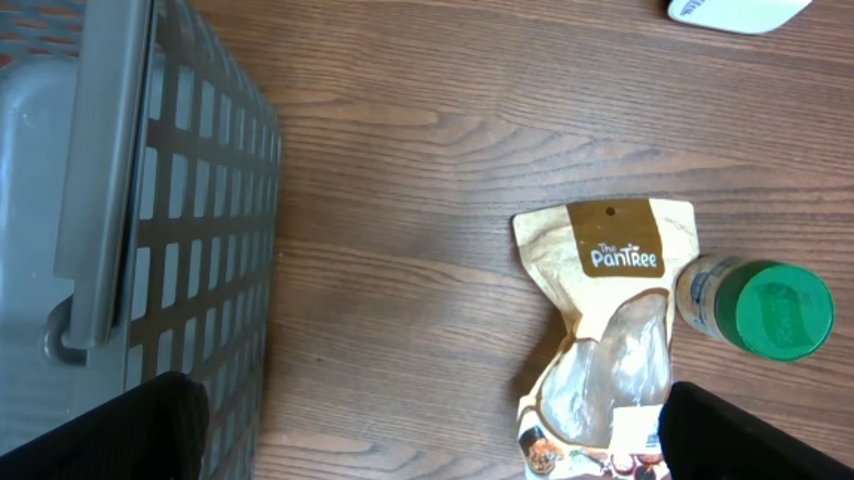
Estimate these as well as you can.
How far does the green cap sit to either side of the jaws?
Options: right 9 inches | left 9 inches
right 9 inches
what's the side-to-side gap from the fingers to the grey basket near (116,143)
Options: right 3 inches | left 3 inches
left 3 inches
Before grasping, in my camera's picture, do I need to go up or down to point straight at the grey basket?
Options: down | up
up
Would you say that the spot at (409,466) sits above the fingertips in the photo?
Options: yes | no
no
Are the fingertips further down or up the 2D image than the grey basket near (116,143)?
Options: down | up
down
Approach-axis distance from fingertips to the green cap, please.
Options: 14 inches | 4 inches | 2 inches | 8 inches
8 inches
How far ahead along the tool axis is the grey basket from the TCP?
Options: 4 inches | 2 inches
2 inches
